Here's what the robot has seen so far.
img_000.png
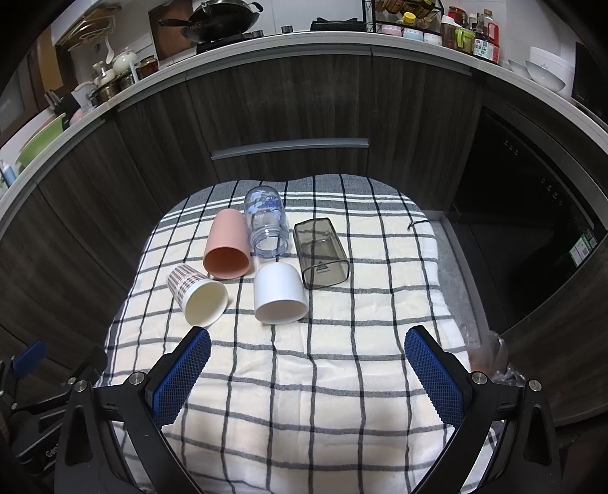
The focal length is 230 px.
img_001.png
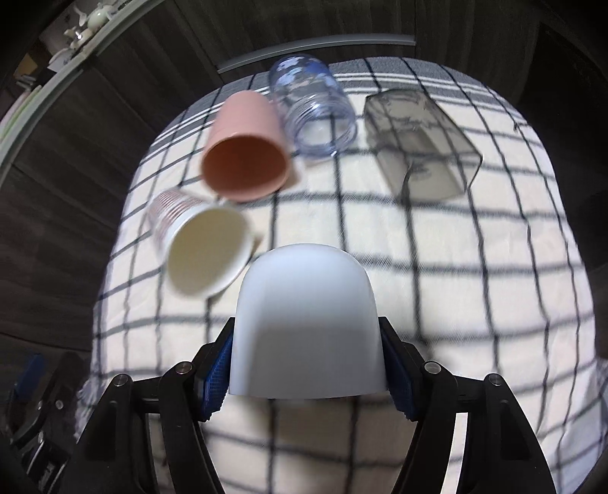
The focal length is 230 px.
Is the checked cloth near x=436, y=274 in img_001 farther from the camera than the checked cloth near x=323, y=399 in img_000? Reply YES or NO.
NO
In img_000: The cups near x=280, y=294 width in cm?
approx. 6.6 cm
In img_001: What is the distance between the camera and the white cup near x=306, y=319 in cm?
approx. 7.9 cm
